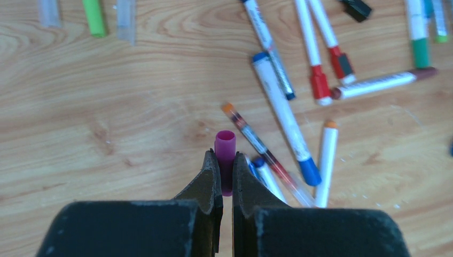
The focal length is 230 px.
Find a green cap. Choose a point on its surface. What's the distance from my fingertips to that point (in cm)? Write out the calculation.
Where the fingertips would meet: pixel (228, 157), depth ≈ 14.9 cm
Green cap: pixel (420, 47), depth ≈ 24.3 cm
Ahead = object depth − fingertip depth = 24.3 − 14.9 = 9.4 cm
Right of the fingertips ≈ 20.4 cm
Down from the fingertips ≈ -10.5 cm
Distance = √(ahead² + right² + down²) = √(9.4² + 20.4² + (-10.5)²) = 24.8 cm
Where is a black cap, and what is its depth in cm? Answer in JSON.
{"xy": [357, 14], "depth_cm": 22.7}
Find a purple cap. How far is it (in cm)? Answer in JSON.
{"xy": [225, 136], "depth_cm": 12.1}
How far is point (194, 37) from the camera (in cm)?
21.4
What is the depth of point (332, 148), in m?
0.239
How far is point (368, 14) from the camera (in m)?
0.225
